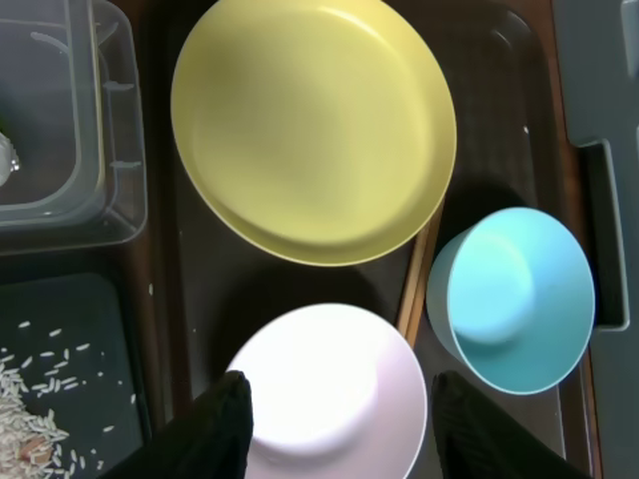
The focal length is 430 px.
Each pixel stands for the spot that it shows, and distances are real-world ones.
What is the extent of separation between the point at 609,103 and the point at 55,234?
1.271 feet

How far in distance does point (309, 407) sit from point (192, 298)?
0.099m

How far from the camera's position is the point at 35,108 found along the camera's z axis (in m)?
0.239

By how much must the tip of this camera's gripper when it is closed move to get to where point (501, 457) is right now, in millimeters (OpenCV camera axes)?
(22, -4, -36)

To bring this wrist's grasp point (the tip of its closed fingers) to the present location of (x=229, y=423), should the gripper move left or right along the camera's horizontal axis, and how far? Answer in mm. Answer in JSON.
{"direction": "left", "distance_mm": 21}

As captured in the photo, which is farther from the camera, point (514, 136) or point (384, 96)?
point (514, 136)

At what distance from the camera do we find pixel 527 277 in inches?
12.44

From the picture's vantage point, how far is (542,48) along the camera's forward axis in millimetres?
344

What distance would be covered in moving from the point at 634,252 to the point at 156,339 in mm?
336

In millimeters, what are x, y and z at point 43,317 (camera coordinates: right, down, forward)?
(-146, 41, 234)

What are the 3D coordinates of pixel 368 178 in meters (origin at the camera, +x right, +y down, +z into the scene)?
(0.033, -0.041, 0.293)

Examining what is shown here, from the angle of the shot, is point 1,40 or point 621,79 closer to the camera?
point 1,40

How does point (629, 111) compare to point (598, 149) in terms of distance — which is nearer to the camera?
point (629, 111)

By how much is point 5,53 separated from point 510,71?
0.339 m

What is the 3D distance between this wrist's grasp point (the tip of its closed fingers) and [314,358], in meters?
0.179

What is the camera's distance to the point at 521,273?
317 millimetres

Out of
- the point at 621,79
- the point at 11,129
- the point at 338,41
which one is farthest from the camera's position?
the point at 621,79

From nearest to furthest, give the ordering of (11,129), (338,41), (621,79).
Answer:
(11,129)
(338,41)
(621,79)

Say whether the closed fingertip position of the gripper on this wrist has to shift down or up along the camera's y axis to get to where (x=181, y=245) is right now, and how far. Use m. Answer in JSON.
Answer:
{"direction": "up", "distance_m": 0.030}

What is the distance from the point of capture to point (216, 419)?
0.077m

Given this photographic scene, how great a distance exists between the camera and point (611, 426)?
328mm

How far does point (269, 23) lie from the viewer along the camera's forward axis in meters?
0.272

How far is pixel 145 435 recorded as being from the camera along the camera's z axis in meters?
0.244

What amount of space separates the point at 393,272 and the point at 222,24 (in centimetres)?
18.8

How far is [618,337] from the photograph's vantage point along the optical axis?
0.322m

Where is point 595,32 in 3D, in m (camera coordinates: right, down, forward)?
(0.216, -0.162, 0.326)

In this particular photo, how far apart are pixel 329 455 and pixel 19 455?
166 mm
